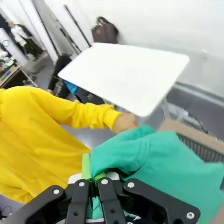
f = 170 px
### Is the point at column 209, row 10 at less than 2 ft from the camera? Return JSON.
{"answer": false}

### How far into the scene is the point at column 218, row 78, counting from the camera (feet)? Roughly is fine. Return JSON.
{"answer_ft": 5}

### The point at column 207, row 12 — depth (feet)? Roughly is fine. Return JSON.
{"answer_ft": 3}

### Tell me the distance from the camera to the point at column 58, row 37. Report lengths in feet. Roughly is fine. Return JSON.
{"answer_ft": 10}

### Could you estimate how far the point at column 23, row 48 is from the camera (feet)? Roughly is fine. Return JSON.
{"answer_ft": 17}

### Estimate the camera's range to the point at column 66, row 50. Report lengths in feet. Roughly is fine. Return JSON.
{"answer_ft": 11}

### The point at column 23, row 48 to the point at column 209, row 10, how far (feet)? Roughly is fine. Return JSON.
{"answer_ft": 19}

